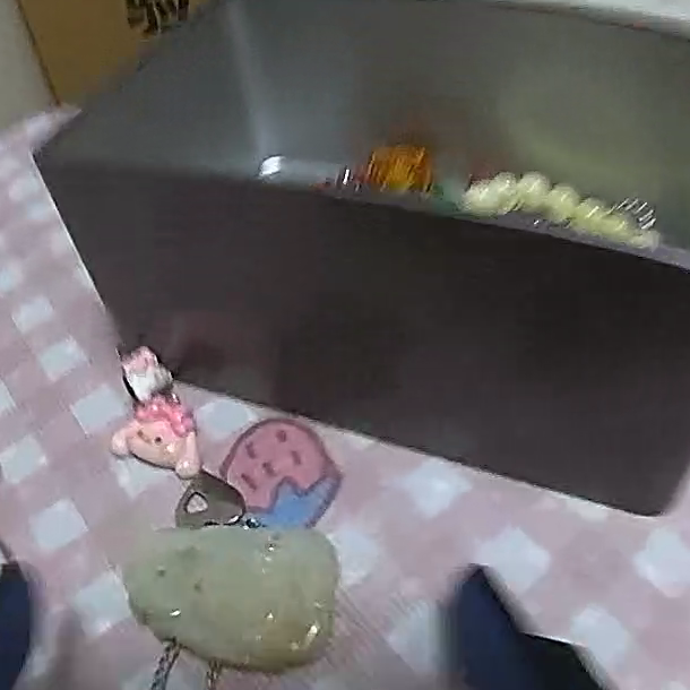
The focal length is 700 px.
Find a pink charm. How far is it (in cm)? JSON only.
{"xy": [160, 437], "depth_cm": 16.2}
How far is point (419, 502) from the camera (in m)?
0.14
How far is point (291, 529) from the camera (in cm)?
14.2
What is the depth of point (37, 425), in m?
0.18
